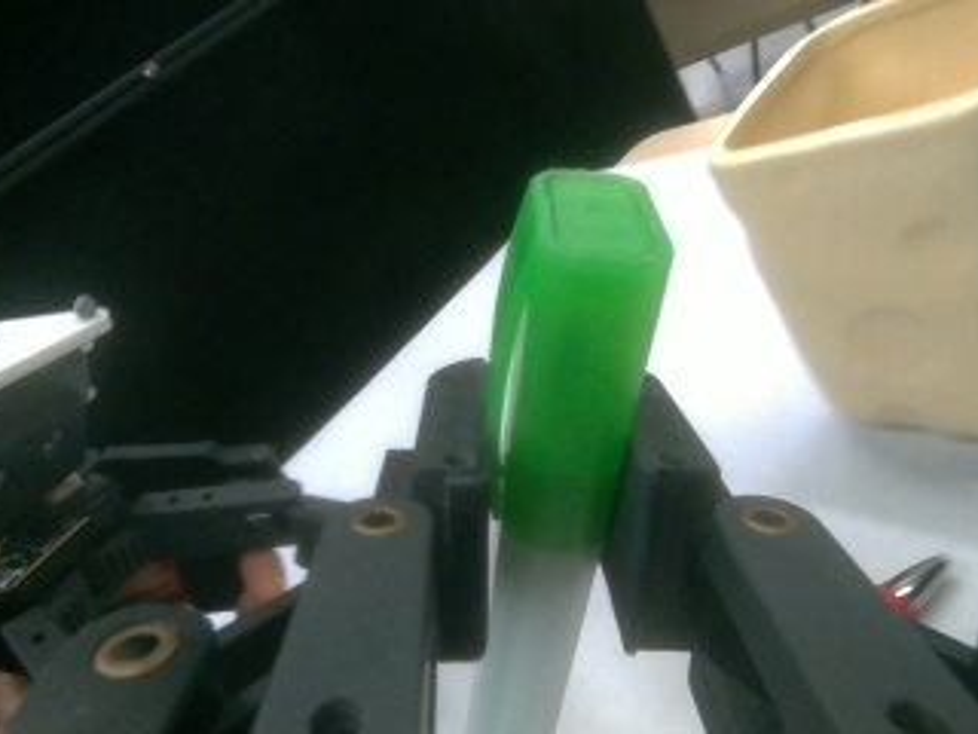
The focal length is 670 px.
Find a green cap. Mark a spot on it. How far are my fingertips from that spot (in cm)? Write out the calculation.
Where the fingertips would meet: pixel (531, 405), depth ≈ 11.2 cm
Green cap: pixel (591, 252), depth ≈ 7.1 cm
Ahead = object depth − fingertip depth = 7.1 − 11.2 = -4.1 cm
Right of the fingertips ≈ 0.3 cm
Down from the fingertips ≈ -1.9 cm
Total distance = √(ahead² + right² + down²) = √((-4.1)² + 0.3² + (-1.9)²) = 4.5 cm
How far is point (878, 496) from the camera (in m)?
0.207
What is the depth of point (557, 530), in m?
0.086
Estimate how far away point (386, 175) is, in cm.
133.4
